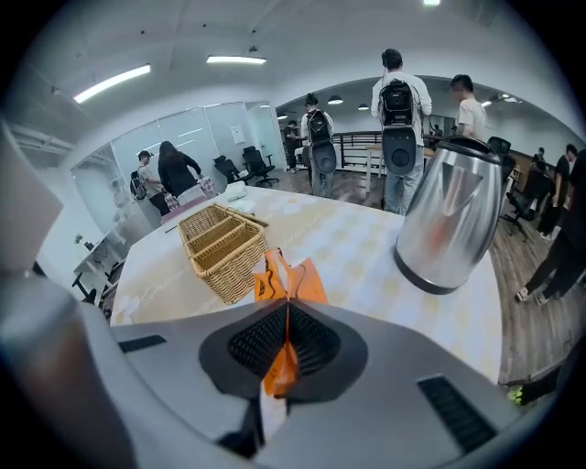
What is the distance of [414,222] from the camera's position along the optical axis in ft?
0.559

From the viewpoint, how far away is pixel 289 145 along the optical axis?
3.665 metres

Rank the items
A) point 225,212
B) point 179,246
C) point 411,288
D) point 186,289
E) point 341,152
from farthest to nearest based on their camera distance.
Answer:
point 341,152 > point 179,246 > point 225,212 > point 186,289 > point 411,288

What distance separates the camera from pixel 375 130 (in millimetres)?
2760

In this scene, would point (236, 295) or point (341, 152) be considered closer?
point (236, 295)

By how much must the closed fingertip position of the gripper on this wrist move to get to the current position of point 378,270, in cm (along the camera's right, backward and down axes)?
(16.6, -11.8, 1.8)

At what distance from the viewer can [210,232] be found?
0.924 ft

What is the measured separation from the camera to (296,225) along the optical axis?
39.0 cm

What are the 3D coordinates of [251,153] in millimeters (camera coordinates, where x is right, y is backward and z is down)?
(-1114, -3473, -2175)

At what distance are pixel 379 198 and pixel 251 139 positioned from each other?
12.095ft

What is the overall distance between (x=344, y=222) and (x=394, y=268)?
0.178m

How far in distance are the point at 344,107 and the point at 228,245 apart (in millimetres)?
4638

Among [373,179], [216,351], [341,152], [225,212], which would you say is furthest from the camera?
[341,152]

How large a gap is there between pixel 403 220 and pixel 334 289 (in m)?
0.286

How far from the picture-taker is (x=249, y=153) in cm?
345.5

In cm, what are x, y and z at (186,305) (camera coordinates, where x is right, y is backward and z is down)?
(-21.7, -22.5, 15.2)

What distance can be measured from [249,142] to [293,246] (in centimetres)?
427.3

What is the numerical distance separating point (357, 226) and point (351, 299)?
0.201m

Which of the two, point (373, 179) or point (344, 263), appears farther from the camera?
point (373, 179)

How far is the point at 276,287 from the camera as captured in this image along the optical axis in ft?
0.408

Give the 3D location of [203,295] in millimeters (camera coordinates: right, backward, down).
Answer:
(-181, -244, 132)

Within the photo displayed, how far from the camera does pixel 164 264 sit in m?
0.348

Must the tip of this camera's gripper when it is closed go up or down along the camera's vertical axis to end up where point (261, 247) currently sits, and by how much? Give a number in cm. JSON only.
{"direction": "up", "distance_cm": 2.5}

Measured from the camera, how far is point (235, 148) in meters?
3.282

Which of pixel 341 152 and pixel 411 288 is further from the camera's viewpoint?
pixel 341 152

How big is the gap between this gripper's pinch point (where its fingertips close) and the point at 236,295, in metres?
0.161

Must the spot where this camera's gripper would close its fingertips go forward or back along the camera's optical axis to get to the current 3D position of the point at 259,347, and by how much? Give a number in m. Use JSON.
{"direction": "back", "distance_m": 0.039}
